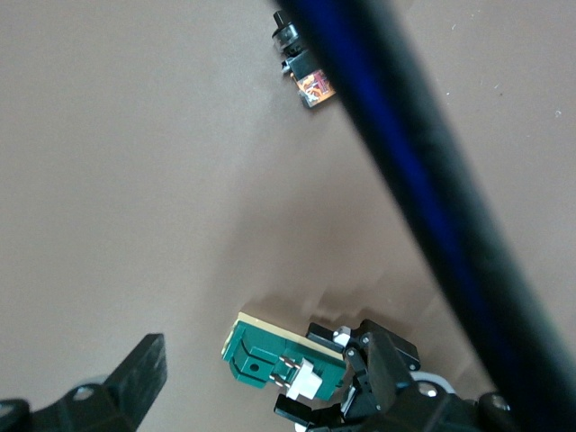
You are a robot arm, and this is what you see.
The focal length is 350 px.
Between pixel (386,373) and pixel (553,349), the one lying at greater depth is pixel (553,349).
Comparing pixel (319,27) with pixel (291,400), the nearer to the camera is pixel (319,27).
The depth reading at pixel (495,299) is 35.5 centimetres.
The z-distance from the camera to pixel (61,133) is 31.1 centimetres.
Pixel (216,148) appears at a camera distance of 31.6 centimetres.
